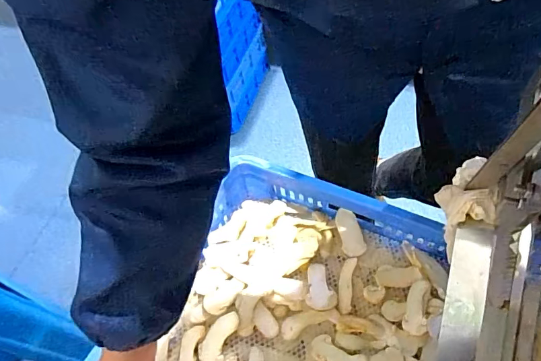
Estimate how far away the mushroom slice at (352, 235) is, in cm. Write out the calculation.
Edges: (340, 208), (357, 257)
True size ~ 7.6 cm
Size in pixels = sqrt((357 - 340)**2 + (257 - 208)**2) = 52 px
Focal length ~ 400 px
Depth = focal length * true size / size in pixels = 400 * 7.6 / 52 = 58.5 cm
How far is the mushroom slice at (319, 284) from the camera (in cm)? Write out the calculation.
Edges: (320, 263), (320, 310)
True size ~ 6.4 cm
Size in pixels = 310 - 263 = 47 px
Depth = focal length * true size / size in pixels = 400 * 6.4 / 47 = 54.5 cm
